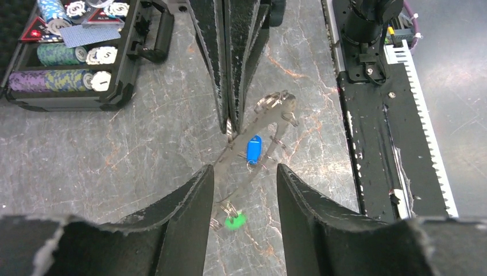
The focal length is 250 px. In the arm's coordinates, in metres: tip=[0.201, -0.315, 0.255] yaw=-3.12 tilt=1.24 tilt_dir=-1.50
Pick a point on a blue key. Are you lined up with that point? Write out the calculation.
Blue key: at (254, 146)
Spot straight below the gripper: (265, 206)
Offset right in the picture ≈ -0.016 m
Offset up in the picture ≈ 0.094 m
Picture right, in the arm's axes = (cos(yaw), sin(yaw)) = (cos(-3.12), sin(-3.12)) = (-1.000, -0.022)
Picture up, in the arm's axes = (-sin(yaw), cos(yaw)) = (0.022, -1.000)
Move = offset right * picture right + offset up * picture up = -0.016 * (-1.000, -0.022) + 0.094 * (0.022, -1.000) = (0.018, -0.094) m
Target = tip + move = (0.201, -0.315) + (0.018, -0.094) = (0.219, -0.409) m
Distance to move = sqrt(0.018^2 + (-0.094)^2) = 0.096 m
Lined up (within 0.02 m)? 0.096 >= 0.02, so no
